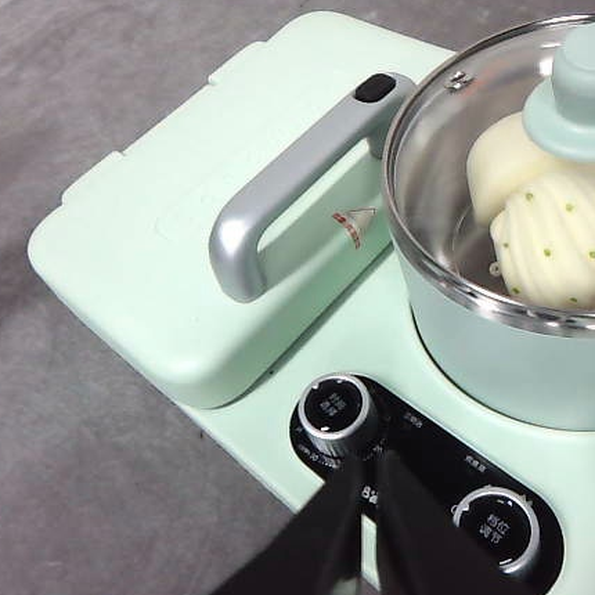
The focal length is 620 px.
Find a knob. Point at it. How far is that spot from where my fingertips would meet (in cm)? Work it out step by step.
Where the fingertips would meet: at (371, 475), depth ≈ 12.3 cm
Knob: at (335, 410), depth ≈ 27.4 cm
Forward = object depth - fingertip depth = 27.4 - 12.3 = 15.1 cm
Right of the fingertips ≈ -1.5 cm
Down from the fingertips ≈ 0.8 cm
Total distance = √(forward² + right² + down²) = √(15.1² + (-1.5)² + 0.8²) = 15.2 cm
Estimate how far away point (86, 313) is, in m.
0.323
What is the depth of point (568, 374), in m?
0.229
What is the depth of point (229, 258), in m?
0.282
